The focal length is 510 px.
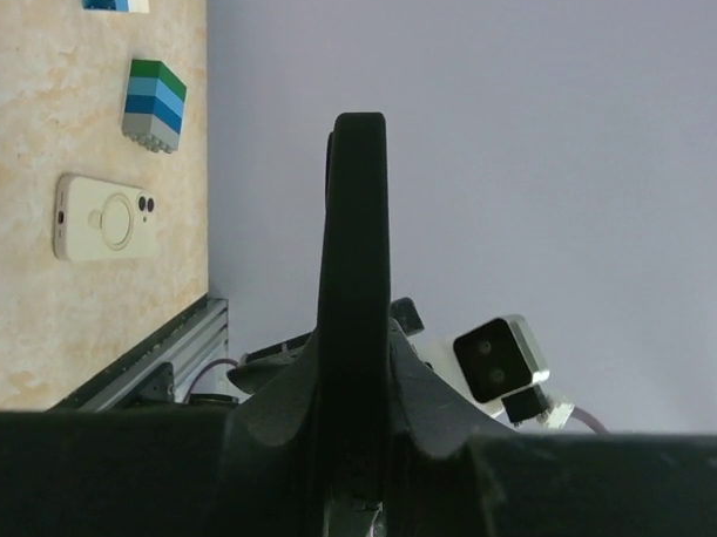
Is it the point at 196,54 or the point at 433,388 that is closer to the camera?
the point at 433,388

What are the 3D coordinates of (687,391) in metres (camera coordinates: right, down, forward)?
(0.526, 0.196, 0.805)

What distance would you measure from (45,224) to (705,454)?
482 mm

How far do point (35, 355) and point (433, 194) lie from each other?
1.809 feet

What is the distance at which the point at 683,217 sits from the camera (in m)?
0.74

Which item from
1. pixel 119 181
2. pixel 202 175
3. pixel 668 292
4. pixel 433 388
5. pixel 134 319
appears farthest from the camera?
pixel 668 292

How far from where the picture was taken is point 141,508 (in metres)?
0.03

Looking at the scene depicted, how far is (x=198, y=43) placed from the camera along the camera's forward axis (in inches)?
26.35

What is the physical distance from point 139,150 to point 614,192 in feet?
2.12

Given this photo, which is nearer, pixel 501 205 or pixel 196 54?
pixel 196 54

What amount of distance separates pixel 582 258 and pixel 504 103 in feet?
0.86

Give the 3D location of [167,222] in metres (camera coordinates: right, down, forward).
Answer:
(-0.239, -0.058, 0.632)

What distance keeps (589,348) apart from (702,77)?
1.384ft

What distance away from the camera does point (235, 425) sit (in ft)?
0.14

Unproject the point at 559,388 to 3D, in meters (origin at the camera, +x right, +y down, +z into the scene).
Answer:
(0.327, 0.196, 0.825)

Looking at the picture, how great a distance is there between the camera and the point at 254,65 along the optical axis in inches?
29.58

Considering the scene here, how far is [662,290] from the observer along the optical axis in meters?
0.77

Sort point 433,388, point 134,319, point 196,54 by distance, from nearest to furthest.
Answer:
point 433,388, point 134,319, point 196,54

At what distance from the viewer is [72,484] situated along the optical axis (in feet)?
0.10

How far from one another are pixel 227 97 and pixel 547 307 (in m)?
0.59

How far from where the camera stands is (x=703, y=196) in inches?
28.66

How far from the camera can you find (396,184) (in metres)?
0.77

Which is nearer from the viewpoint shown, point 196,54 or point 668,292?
point 196,54
